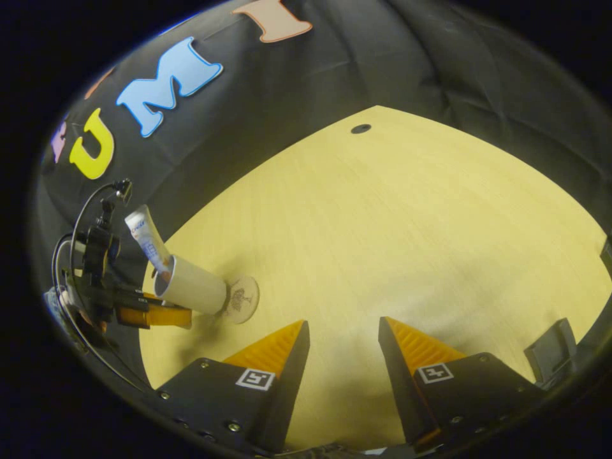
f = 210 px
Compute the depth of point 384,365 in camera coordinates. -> Depth: 0.154 metres.
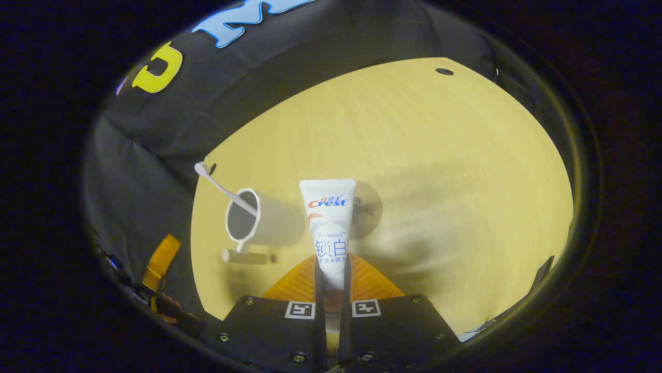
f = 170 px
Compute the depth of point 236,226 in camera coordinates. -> Depth: 0.216 metres.
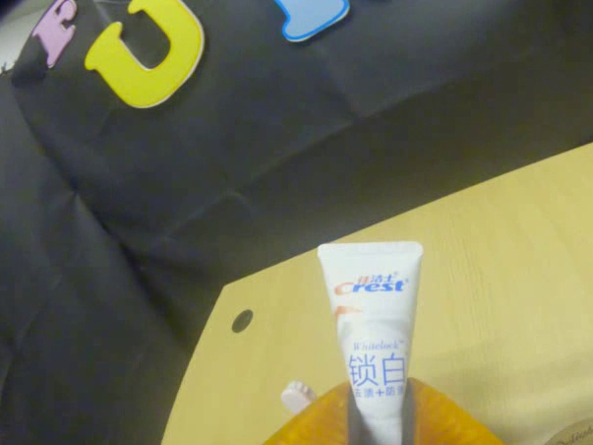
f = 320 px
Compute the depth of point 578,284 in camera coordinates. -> Depth: 0.213 metres.
